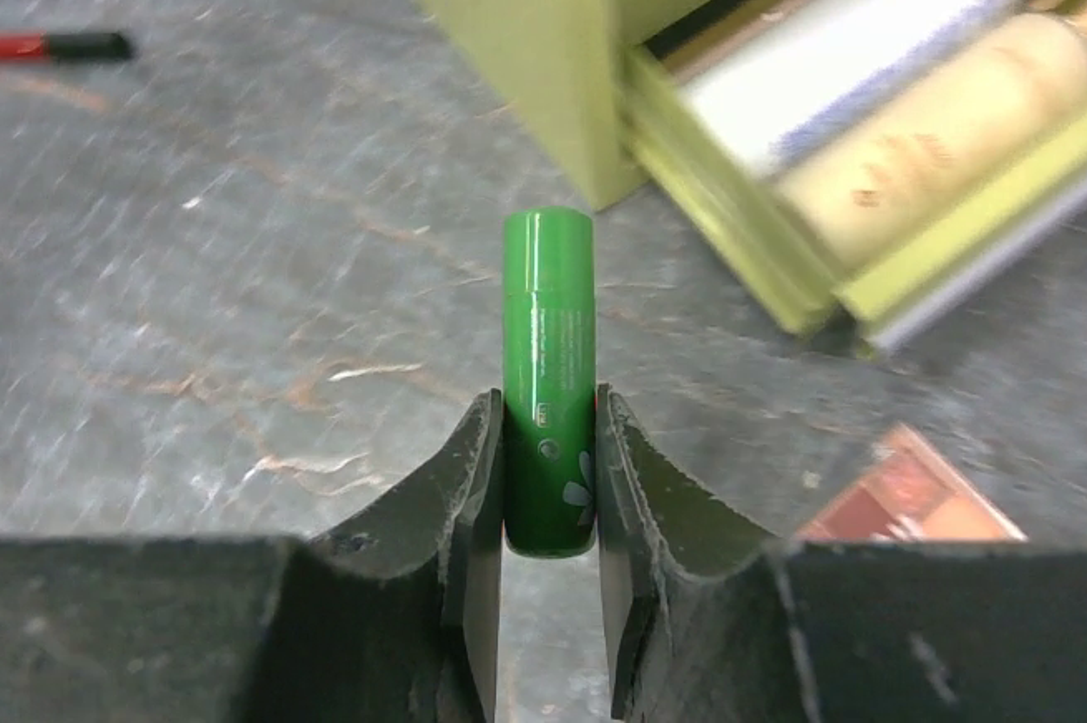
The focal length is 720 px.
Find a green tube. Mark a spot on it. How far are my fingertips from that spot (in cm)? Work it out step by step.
Where the fingertips would meet: at (552, 408), depth ≈ 15.0 cm
Green tube: at (546, 279), depth ≈ 13.6 cm
Ahead = object depth - fingertip depth = 13.6 - 15.0 = -1.4 cm
Right of the fingertips ≈ -0.1 cm
Down from the fingertips ≈ -2.6 cm
Distance = √(ahead² + right² + down²) = √((-1.4)² + (-0.1)² + (-2.6)²) = 3.0 cm
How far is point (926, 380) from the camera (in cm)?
23.6
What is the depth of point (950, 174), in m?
0.204
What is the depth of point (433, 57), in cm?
31.5
